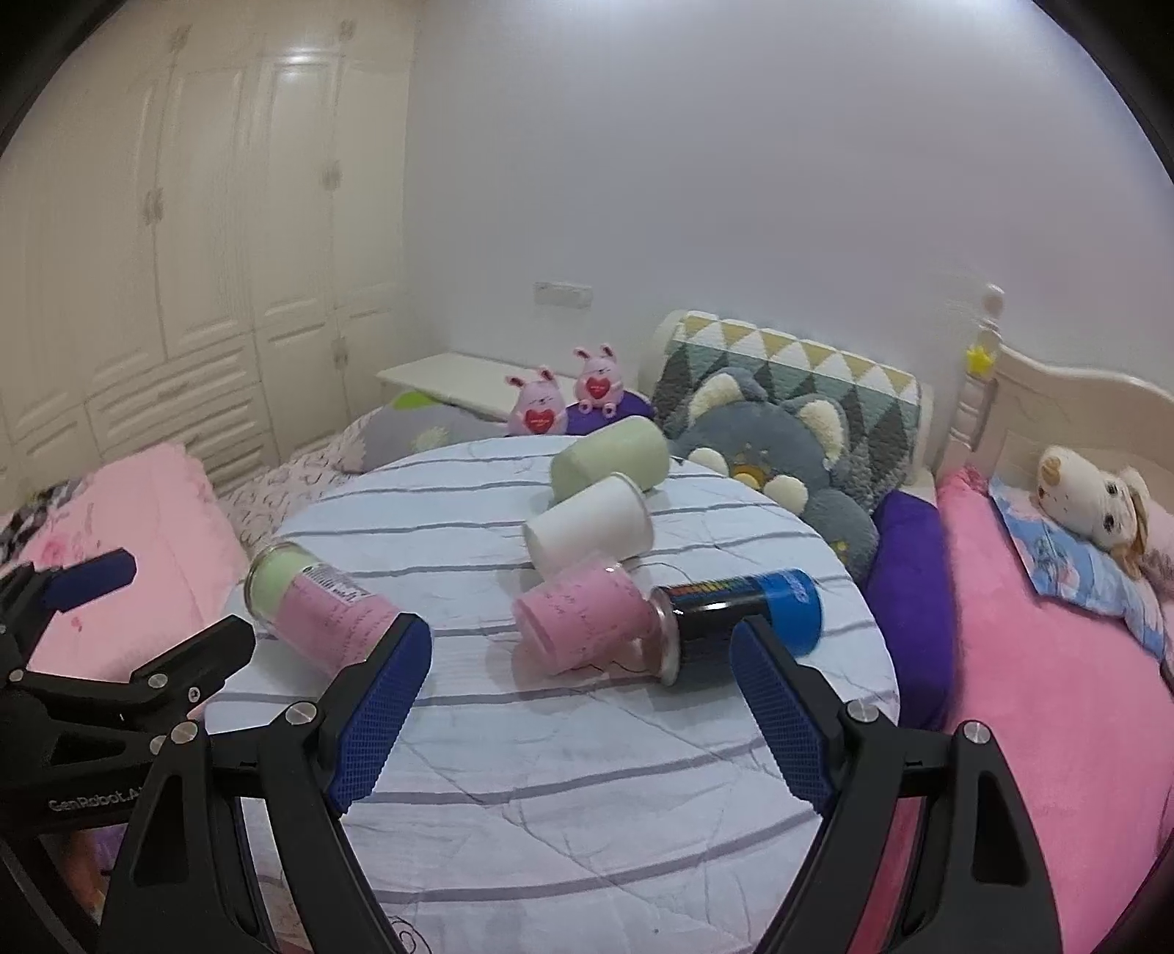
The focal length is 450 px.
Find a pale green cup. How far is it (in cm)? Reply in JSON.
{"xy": [610, 457], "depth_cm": 43.2}
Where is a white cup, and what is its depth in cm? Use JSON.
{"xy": [591, 525], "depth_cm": 34.6}
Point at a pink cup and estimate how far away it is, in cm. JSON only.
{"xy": [580, 621], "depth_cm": 26.7}
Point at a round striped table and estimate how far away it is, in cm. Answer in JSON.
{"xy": [573, 778], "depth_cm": 22.0}
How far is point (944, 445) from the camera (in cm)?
91.5
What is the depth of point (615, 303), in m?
1.374
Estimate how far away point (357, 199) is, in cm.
149.9
